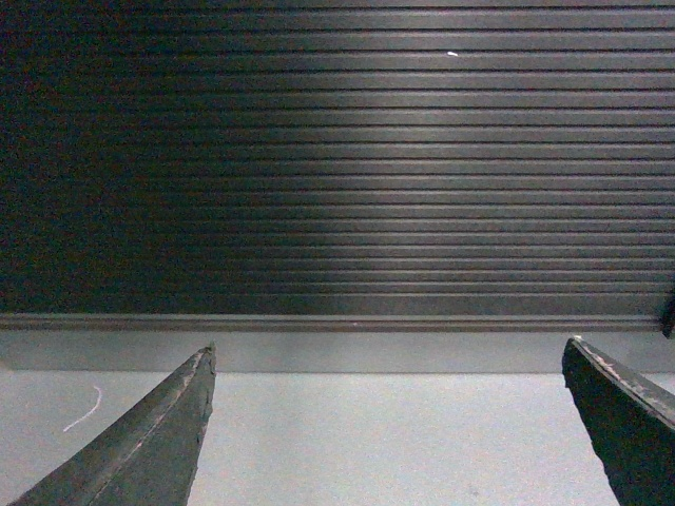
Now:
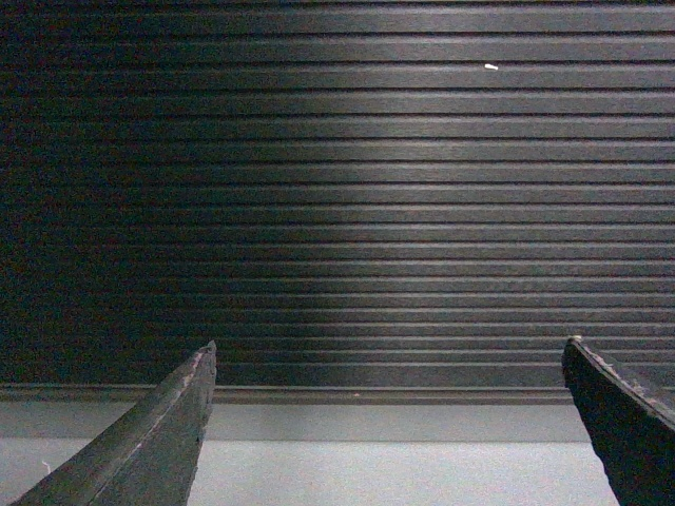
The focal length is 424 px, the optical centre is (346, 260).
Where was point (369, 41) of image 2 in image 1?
[367, 39]
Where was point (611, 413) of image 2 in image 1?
on the gripper
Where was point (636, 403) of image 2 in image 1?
on the gripper
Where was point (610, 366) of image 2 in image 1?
on the gripper
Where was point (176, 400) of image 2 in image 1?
on the gripper
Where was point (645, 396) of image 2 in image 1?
on the gripper
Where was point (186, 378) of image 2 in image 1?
on the gripper
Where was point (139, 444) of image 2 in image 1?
on the gripper
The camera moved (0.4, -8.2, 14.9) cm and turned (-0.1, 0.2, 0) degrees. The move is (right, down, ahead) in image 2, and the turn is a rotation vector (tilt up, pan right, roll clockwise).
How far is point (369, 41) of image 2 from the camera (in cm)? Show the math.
Match in image 1: (367, 39)
Lens distortion: small
Corrected for the turn = (367, 39) rotated by (0.1, -0.2, 0) degrees = (366, 38)
Shift in x = 366 - 369 = -3 px, too small to triangulate
Depth by eye ≈ 37.3 cm
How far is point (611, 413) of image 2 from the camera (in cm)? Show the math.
Match in image 1: it moves with the camera, so can't triangulate
Depth by eye ≈ 8.2 cm
